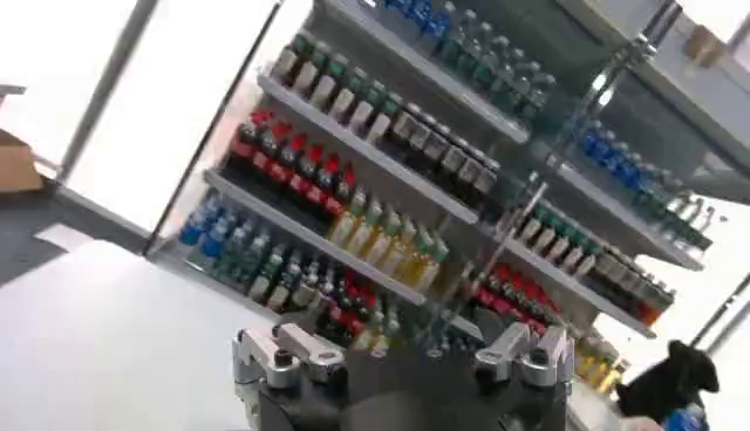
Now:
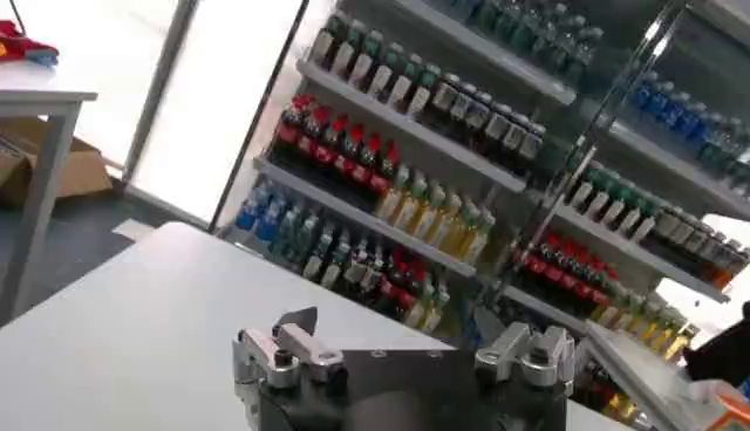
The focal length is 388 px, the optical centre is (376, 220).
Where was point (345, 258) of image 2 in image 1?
[294, 280]
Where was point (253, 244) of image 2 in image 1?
[197, 259]
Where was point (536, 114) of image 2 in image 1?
[491, 150]
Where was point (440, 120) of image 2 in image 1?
[399, 147]
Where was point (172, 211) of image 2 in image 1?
[109, 217]
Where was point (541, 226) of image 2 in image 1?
[492, 258]
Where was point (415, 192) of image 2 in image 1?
[370, 217]
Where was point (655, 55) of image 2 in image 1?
[600, 105]
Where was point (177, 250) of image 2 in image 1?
[97, 272]
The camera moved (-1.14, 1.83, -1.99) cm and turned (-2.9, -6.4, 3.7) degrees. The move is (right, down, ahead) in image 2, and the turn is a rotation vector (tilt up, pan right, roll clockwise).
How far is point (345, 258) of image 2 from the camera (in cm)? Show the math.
Match in image 1: (294, 280)
Lens distortion: small
Without the rotation = (294, 280) rotated by (2.9, 6.4, -3.7) degrees = (342, 263)
Shift in y = 263 − 258 = 5 px, too small to triangulate
Depth ≈ 142.4 cm
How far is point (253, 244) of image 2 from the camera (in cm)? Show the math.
Match in image 1: (197, 259)
Lens distortion: small
Without the rotation = (197, 259) rotated by (2.9, 6.4, -3.7) degrees = (250, 248)
Shift in y = 248 − 244 = 4 px, too small to triangulate
Depth ≈ 139.5 cm
